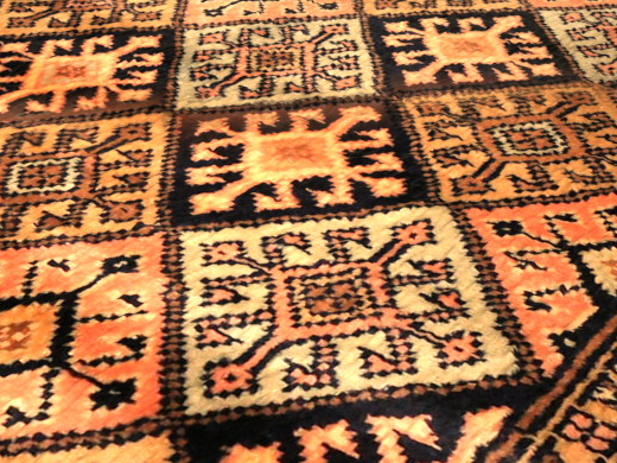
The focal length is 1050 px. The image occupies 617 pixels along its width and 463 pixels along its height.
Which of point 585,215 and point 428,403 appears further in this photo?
point 585,215

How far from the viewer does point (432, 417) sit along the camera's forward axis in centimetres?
206

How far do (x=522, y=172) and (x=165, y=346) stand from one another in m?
1.26

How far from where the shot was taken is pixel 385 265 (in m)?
2.51

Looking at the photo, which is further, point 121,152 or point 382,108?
point 382,108

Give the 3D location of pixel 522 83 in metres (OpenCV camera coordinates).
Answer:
(0.69, -0.48, 3.54)

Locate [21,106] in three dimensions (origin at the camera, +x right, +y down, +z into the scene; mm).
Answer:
(-856, -375, 3078)

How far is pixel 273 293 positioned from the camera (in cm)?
236

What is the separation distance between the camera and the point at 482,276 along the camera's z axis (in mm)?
2507

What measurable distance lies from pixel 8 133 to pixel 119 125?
32cm

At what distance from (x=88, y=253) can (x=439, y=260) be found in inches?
32.8

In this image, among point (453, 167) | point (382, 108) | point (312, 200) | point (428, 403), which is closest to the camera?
point (428, 403)

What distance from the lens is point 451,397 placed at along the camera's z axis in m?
2.12

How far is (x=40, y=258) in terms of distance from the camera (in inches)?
94.6

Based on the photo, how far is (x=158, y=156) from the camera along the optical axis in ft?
9.48

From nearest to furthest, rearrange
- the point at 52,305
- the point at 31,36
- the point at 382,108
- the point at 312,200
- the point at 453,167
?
1. the point at 52,305
2. the point at 312,200
3. the point at 453,167
4. the point at 382,108
5. the point at 31,36

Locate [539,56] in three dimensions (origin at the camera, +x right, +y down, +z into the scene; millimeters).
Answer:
(794, -608, 3758)

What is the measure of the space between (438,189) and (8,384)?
51.9 inches

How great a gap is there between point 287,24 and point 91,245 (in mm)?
1655

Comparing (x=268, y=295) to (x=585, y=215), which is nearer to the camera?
(x=268, y=295)

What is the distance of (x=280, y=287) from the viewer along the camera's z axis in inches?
94.2

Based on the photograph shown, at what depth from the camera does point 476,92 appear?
344cm

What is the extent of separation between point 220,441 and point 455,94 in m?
1.81
